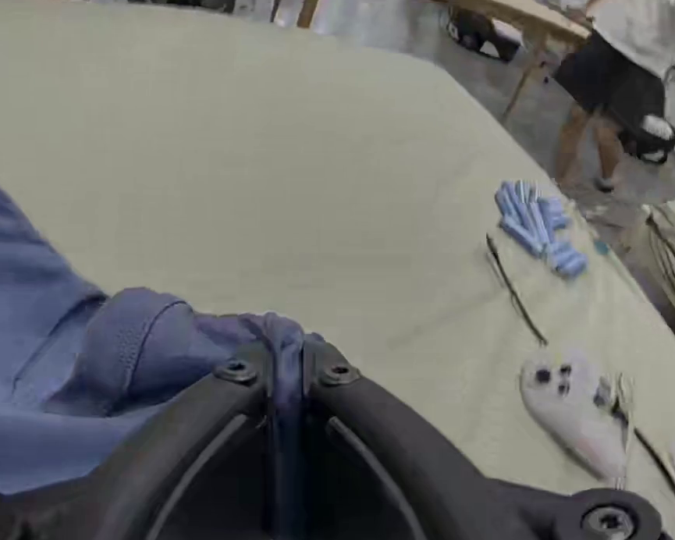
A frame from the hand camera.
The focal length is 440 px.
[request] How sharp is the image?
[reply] Somewhat soft and blurry
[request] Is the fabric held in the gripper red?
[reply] No, the fabric held in the gripper is blue.
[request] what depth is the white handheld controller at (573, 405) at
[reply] 326 mm
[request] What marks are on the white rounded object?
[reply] It has a few small dark spots on its surface.
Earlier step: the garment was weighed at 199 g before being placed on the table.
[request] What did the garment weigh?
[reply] 199 g
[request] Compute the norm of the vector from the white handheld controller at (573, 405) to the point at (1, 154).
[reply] 553 mm
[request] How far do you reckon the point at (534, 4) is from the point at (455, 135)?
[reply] 1815 mm
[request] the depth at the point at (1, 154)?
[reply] 334 mm
